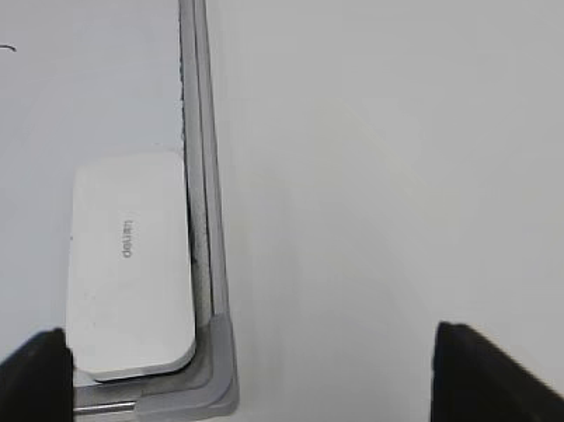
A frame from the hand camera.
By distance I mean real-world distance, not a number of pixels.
Operator: what is distance between the point at (299,59) and the point at (501,14)
Robot: 148 mm
Operator: Can you see whether the point at (418,117) or the point at (202,226) is farther from the camera?
Robot: The point at (418,117)
Operator: distance camera the point at (369,318)
Robot: 356 mm
